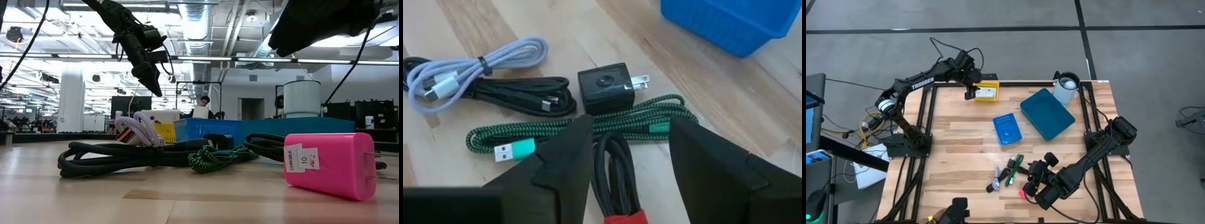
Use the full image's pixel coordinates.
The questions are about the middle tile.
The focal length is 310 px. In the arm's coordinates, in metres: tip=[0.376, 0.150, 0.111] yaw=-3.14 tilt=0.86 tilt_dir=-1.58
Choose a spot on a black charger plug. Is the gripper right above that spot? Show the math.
Black charger plug: pixel (604, 86)
Going straight down, the gripper lands at: (614, 180)
Error right in the image ≈ -0.007 m
Error up in the image ≈ 0.066 m
Image right, in the arm's axes = (cos(yaw), sin(yaw)) = (cos(-3.14), sin(-3.14)) = (-1.000, -0.002)
Image up, in the arm's axes = (-sin(yaw), cos(yaw)) = (0.002, -1.000)
Move = error right · image right + error up · image up = -0.007 · (-1.000, -0.002) + 0.066 · (0.002, -1.000) = (0.007, -0.066) m
Goal = tip + move = (0.376, 0.150) + (0.007, -0.066) = (0.383, 0.084) m
Distance to move = √(0.007² + (-0.066)²) = 0.066 m
Lined up (within 0.02 m)? 0.066 ≥ 0.02, so no
